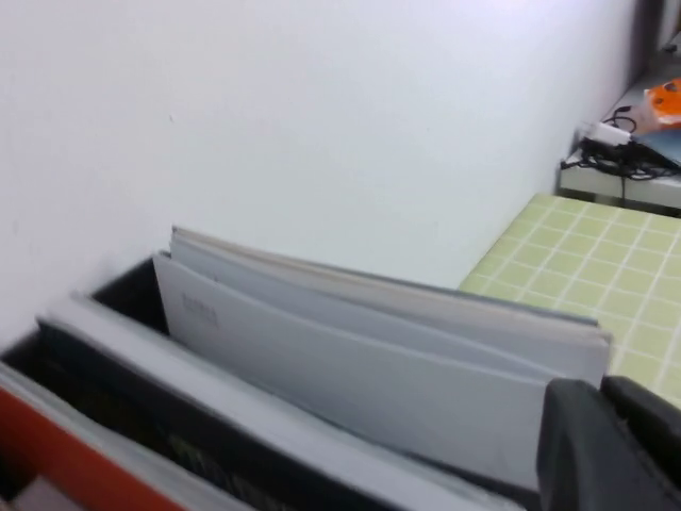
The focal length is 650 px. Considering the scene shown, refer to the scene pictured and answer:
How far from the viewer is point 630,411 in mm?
98

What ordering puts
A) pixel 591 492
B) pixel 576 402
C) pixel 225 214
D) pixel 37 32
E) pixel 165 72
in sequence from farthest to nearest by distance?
pixel 225 214, pixel 165 72, pixel 37 32, pixel 576 402, pixel 591 492

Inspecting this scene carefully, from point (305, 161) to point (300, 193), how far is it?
2.2 centimetres

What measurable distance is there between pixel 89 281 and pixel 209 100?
0.112 metres

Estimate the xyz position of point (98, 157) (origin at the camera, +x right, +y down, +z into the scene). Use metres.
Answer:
(-0.113, -0.048, 0.301)

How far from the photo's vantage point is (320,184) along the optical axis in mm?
453

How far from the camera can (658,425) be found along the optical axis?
94 mm

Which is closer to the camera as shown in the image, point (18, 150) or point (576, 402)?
point (576, 402)

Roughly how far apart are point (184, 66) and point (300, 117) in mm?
102

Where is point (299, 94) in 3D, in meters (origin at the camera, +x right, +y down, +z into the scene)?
(-0.027, -0.105, 0.407)

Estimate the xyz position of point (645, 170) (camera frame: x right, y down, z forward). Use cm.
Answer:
(43.0, -13.0, 92.8)

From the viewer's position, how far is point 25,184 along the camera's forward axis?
277mm

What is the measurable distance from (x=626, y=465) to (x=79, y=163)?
0.891 feet

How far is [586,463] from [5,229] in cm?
26.2

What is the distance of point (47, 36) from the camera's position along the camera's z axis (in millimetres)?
265

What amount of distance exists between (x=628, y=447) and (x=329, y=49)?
1.222ft

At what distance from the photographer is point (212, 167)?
36.2cm

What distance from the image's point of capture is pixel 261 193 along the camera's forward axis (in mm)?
402

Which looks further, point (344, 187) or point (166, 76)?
point (344, 187)

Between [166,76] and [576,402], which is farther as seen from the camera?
[166,76]

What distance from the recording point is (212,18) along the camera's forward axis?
13.10 inches

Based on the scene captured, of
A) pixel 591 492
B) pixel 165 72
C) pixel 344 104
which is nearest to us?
pixel 591 492

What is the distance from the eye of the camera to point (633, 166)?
3.072 feet
